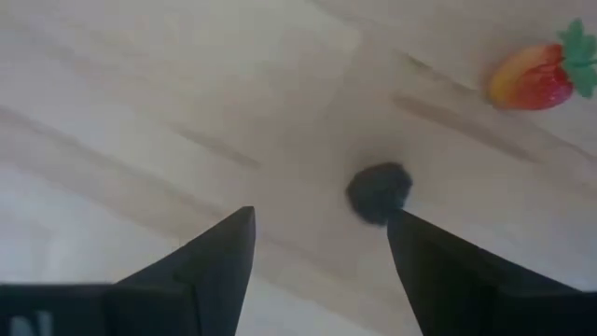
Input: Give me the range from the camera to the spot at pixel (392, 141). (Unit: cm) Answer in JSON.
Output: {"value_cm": 12.5}
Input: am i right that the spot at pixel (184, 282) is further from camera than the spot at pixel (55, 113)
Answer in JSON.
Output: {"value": false}
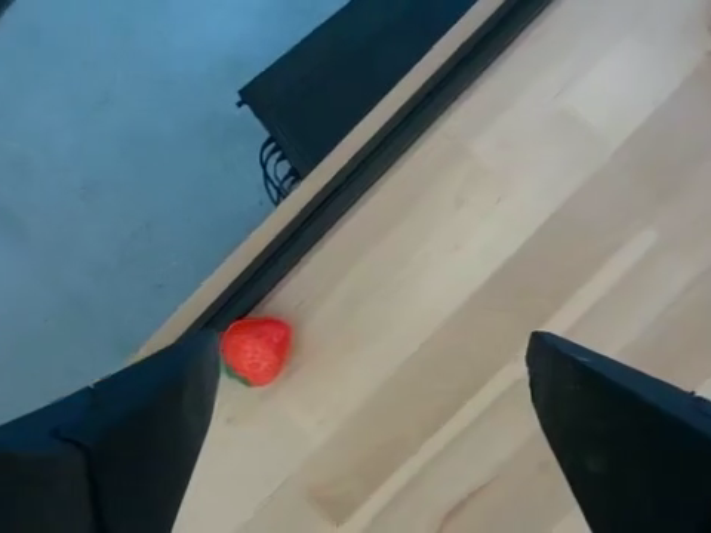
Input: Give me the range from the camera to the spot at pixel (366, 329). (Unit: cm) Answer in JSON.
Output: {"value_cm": 33.1}
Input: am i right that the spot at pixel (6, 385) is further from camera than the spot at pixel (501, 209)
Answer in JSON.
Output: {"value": true}
